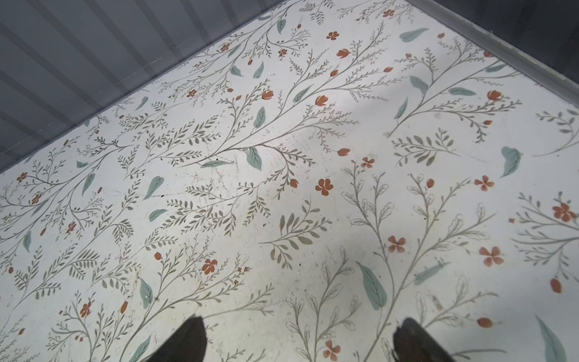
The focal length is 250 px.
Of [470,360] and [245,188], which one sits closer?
[470,360]

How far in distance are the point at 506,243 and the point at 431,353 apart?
0.499 ft

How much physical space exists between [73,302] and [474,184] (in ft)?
1.290

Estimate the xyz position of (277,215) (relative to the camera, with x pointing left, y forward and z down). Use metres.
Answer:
(0.011, 0.240, 0.030)

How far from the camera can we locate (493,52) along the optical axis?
0.810 ft

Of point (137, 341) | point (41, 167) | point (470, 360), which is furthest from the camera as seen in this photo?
point (41, 167)

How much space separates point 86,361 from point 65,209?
0.196 metres

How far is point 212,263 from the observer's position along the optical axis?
238mm

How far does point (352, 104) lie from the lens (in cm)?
27.3

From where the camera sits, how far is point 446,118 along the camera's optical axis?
0.230m

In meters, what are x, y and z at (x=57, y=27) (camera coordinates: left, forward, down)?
(0.328, 0.380, -0.204)

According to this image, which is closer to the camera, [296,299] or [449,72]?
[296,299]

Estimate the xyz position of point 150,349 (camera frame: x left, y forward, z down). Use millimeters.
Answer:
(117, 218, 134)

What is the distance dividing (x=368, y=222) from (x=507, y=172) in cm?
11.4

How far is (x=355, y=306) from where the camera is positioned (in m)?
0.183

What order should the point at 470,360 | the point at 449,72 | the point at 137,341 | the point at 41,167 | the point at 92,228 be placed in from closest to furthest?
the point at 470,360, the point at 137,341, the point at 449,72, the point at 92,228, the point at 41,167

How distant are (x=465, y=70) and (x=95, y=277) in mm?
429

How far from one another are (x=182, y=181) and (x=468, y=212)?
285 mm

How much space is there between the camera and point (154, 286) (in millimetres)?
247

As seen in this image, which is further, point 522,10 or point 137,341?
point 522,10

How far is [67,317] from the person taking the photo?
0.262 meters

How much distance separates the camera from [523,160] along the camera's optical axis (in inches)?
7.54

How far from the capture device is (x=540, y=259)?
6.29 inches
